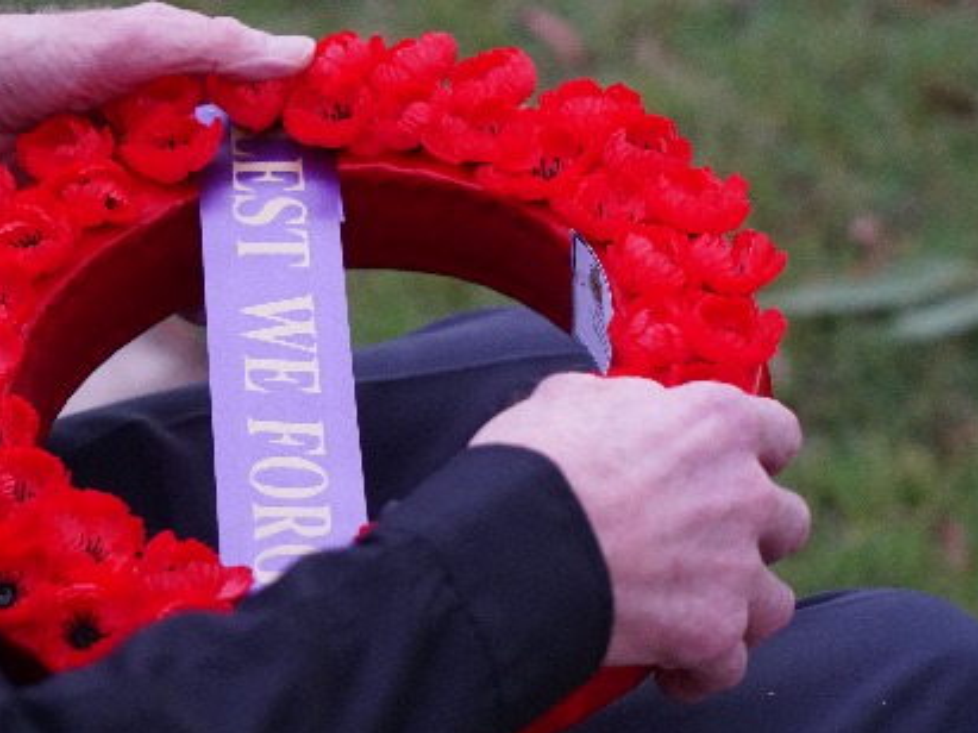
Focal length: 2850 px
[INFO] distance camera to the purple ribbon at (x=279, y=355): 104.2 cm
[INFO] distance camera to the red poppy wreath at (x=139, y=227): 106.9 cm
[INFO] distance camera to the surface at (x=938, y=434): 165.6 cm
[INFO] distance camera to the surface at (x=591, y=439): 88.9 cm
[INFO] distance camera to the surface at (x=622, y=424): 89.8 cm
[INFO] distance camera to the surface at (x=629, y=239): 102.4 cm
